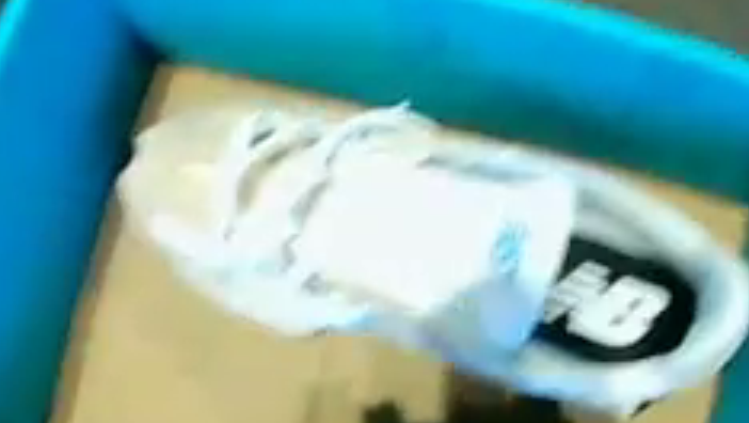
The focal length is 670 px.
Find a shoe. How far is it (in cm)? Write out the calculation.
Pixel: (424, 238)
Opposite edges: (413, 347), (467, 133)
Size in the image = √((467 - 413)² + (347 - 133)²) = 221 px
Actual size ≈ 8.3 cm
Depth = focal length · actual size / size in the image = 670 · 8.3 / 221 = 25.2 cm
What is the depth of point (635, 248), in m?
0.303
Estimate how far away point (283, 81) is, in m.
0.357
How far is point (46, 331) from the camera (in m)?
0.312
